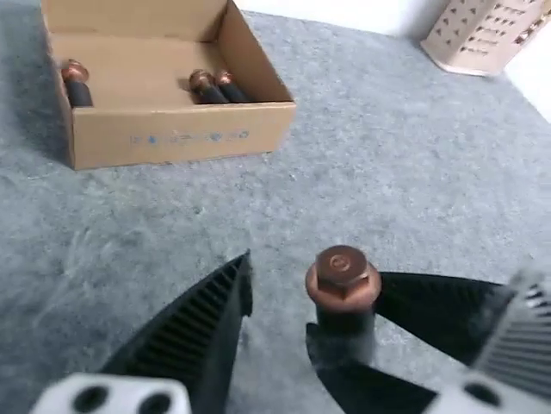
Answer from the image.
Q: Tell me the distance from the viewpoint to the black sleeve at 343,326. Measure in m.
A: 0.103m.
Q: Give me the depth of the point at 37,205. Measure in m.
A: 0.220m.
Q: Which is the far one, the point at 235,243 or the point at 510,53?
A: The point at 510,53.
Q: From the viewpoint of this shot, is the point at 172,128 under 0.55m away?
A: Yes.
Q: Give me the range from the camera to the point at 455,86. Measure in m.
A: 0.526m.
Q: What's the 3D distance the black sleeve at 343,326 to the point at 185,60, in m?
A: 0.308m.
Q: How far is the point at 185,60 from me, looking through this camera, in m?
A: 0.347m.
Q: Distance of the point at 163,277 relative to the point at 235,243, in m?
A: 0.051m.
